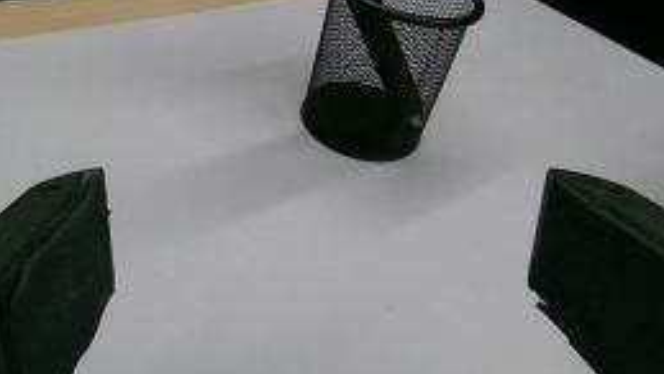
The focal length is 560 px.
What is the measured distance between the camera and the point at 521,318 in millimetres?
288

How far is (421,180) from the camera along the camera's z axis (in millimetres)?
355

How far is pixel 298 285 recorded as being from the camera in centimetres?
27.0

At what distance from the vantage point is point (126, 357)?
22.0 centimetres

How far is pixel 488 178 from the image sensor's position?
1.228 feet

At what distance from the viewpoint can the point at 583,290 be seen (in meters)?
0.09

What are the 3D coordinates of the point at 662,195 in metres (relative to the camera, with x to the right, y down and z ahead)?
(0.230, 0.007, 0.407)

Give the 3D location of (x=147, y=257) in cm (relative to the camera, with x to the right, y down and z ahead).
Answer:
(-8.9, 3.4, 26.0)

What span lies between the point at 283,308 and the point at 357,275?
46mm

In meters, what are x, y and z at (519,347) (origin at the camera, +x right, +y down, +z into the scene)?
(0.090, 0.078, 0.275)

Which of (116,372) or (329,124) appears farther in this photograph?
(329,124)

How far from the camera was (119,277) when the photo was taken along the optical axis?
248 millimetres

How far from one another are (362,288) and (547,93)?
0.965 feet

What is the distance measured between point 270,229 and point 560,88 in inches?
12.78

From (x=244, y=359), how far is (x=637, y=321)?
0.587ft

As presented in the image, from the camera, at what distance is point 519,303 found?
0.30 meters

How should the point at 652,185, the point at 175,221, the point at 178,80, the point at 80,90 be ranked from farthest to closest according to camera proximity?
the point at 652,185, the point at 178,80, the point at 80,90, the point at 175,221

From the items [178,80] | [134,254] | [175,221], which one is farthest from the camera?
[178,80]

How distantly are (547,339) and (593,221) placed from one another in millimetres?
215

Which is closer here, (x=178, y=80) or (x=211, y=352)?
(x=211, y=352)

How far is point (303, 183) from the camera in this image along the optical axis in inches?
12.86

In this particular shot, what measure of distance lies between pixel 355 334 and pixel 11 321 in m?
0.20
